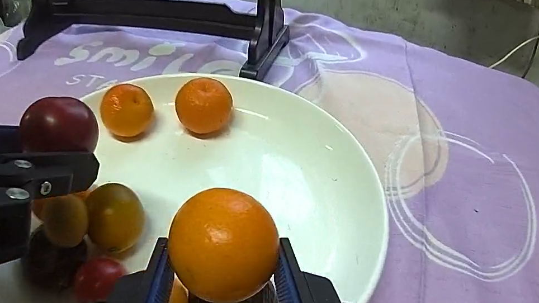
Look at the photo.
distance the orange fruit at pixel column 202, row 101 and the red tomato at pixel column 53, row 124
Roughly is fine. 14 cm
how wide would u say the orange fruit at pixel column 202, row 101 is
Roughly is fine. 5 cm
